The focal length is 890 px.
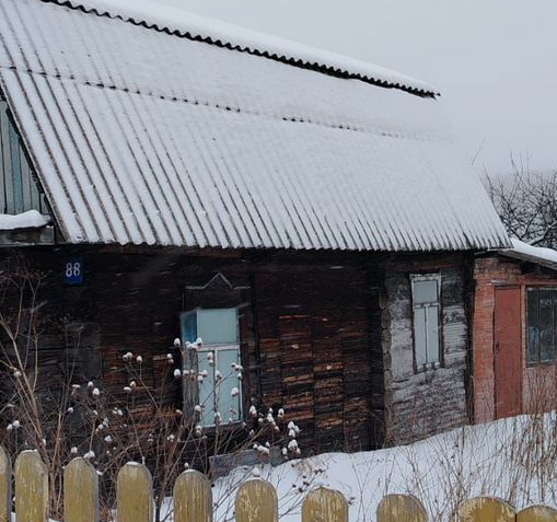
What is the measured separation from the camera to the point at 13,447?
26.5 feet

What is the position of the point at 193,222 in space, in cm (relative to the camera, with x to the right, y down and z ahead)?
(-83, -37, 861)

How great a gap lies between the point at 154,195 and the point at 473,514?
6.78m

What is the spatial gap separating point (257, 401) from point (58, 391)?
8.80ft

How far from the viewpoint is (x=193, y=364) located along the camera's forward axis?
9.52 m

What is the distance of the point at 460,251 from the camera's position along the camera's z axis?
13240 mm

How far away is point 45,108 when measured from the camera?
26.4 feet

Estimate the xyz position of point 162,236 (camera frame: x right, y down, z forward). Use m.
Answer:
(-1.07, -0.22, 8.16)

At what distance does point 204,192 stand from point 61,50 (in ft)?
6.48

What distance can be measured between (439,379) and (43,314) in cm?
689

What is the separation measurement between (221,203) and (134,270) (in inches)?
44.9

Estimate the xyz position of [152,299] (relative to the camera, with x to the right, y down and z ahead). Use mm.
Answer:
(-1327, 404, 9295)

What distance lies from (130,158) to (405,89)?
7.27 meters

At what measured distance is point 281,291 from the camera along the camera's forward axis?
10.7 meters

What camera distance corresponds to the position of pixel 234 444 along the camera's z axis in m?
9.88

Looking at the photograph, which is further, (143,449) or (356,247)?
(356,247)

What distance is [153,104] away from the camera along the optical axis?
9341 mm

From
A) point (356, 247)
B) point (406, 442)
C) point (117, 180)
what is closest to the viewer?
point (117, 180)

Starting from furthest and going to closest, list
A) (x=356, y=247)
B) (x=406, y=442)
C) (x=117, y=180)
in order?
(x=406, y=442), (x=356, y=247), (x=117, y=180)

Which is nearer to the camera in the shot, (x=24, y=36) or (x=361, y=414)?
(x=24, y=36)

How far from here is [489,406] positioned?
1448 cm

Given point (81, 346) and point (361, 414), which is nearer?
point (81, 346)

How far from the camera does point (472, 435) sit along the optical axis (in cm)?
1240
